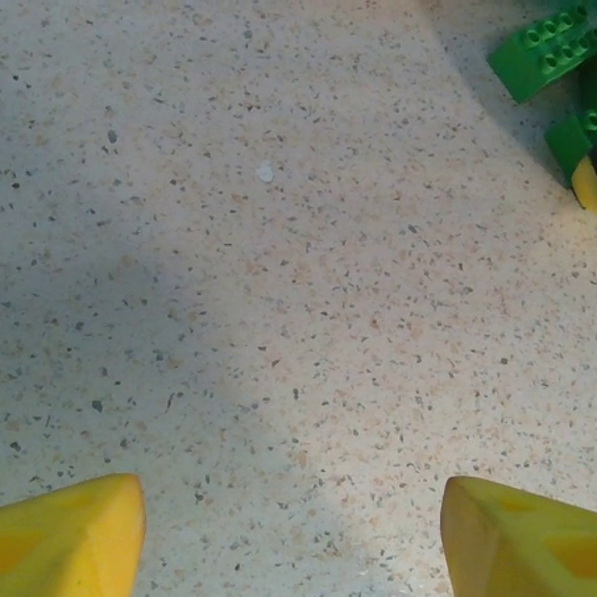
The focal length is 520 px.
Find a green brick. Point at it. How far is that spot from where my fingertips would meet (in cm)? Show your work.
Where the fingertips would meet: at (291, 504), depth ≈ 9.3 cm
Green brick: at (558, 42), depth ≈ 27.7 cm
Ahead = object depth − fingertip depth = 27.7 − 9.3 = 18.4 cm
Right of the fingertips ≈ 14.8 cm
Down from the fingertips ≈ -18.3 cm
Distance = √(ahead² + right² + down²) = √(18.4² + 14.8² + (-18.3)²) = 29.9 cm
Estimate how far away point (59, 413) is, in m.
0.173
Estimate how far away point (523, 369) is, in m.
0.240
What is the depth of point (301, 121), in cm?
23.4
